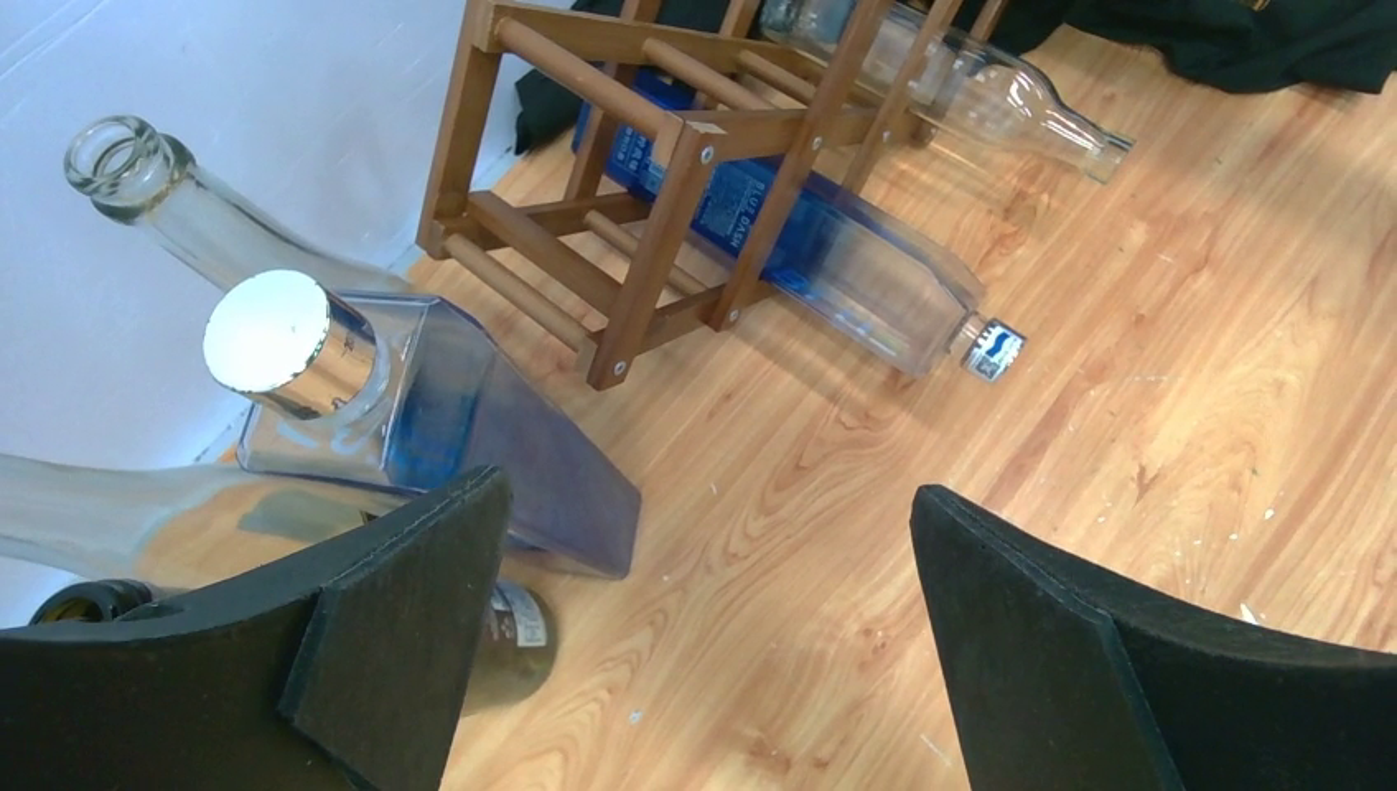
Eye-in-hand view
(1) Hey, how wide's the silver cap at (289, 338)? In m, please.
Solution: ~0.04 m.
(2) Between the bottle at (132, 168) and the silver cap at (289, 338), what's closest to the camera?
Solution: The silver cap.
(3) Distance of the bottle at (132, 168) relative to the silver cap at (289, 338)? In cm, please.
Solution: ~10 cm.
